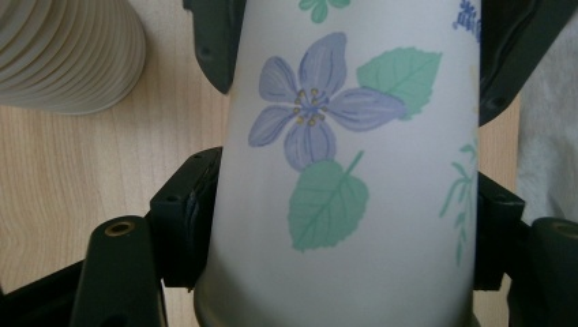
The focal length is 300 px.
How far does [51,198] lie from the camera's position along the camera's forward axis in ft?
0.508

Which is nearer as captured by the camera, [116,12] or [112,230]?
[112,230]

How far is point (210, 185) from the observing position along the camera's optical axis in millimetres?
69

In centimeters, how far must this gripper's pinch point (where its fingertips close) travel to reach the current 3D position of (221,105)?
7.8

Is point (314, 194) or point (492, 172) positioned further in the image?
point (492, 172)

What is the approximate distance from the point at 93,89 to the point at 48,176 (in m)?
0.063

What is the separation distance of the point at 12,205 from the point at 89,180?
1.53 inches

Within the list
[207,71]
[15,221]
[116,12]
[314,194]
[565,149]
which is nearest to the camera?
[314,194]

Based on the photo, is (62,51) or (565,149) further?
(565,149)

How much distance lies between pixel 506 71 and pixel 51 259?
21.1 cm

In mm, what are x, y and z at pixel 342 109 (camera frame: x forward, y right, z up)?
(45, 8, 8)

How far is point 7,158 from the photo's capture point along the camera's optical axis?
15.1 centimetres

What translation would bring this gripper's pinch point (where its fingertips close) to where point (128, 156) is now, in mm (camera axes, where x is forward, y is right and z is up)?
(47, -96, 6)

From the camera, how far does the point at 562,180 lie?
0.607ft

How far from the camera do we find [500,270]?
0.194 feet

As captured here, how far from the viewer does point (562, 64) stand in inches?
6.91

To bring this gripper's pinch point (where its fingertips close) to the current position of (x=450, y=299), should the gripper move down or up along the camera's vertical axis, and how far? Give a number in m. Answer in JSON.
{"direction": "down", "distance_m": 0.020}

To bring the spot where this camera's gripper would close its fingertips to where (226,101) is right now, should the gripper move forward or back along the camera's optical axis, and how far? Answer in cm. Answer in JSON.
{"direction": "forward", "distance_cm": 5.2}

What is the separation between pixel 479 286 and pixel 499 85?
0.047 meters

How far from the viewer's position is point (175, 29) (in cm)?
15.8

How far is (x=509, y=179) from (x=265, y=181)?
20.9cm

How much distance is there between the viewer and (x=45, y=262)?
156 mm

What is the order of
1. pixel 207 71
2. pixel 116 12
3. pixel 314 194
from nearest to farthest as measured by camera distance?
pixel 314 194 → pixel 207 71 → pixel 116 12

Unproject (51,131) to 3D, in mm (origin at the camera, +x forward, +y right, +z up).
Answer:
(153, -124, 17)

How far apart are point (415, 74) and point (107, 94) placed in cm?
14.5

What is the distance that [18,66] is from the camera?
8.7 centimetres

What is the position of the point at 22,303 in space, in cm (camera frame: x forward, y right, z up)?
(4.8, -4.3, -2.3)
